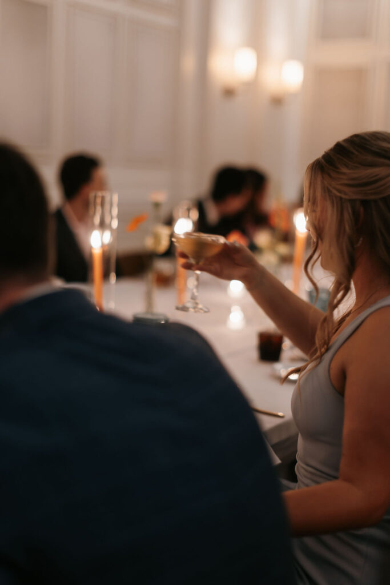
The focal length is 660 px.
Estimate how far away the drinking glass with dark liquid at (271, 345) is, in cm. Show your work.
Edge pixels: (270, 330), (270, 363)
Physical size ≈ 10.2 cm
Apparent size = 363 - 330 = 33 px
Depth = focal length · physical size / apparent size = 660 · 10.2 / 33 = 204.0 cm
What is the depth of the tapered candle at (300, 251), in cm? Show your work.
Edge pixels: (300, 208), (298, 293)
Physical size ≈ 35.4 cm
Apparent size = √((300 - 298)² + (293 - 208)²) = 85 px
Depth = focal length · physical size / apparent size = 660 · 35.4 / 85 = 274.9 cm
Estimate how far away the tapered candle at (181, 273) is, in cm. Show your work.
Edge pixels: (183, 217), (183, 304)
Physical size ≈ 32.4 cm
Apparent size = 304 - 217 = 87 px
Depth = focal length · physical size / apparent size = 660 · 32.4 / 87 = 245.8 cm
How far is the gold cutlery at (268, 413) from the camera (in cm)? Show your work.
Edge pixels: (252, 410), (284, 416)
Physical size ≈ 7.8 cm
Apparent size = √((284 - 252)² + (416 - 410)²) = 33 px
Depth = focal length · physical size / apparent size = 660 · 7.8 / 33 = 156.0 cm
